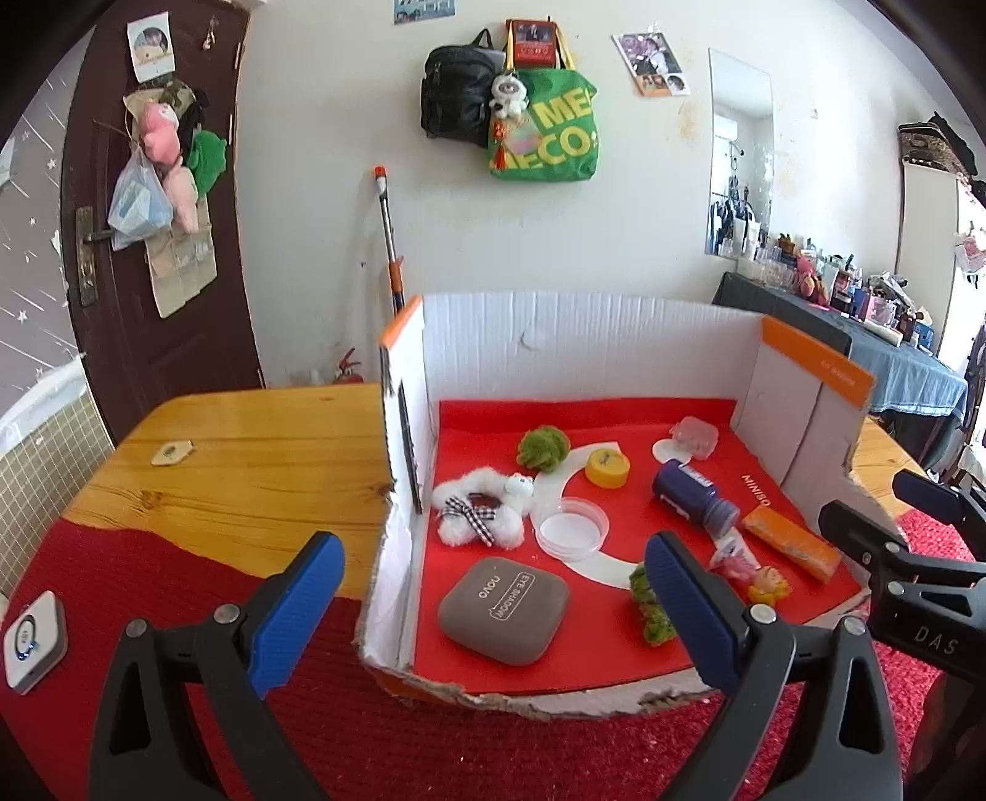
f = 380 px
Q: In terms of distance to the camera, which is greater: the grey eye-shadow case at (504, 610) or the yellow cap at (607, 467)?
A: the yellow cap
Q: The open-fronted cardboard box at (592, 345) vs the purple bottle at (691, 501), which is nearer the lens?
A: the purple bottle
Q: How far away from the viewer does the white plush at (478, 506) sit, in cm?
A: 20.3cm
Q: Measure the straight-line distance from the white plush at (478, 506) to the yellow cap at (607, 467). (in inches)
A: 3.3in
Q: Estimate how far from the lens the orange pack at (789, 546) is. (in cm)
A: 16.5cm
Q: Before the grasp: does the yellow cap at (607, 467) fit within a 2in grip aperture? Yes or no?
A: yes
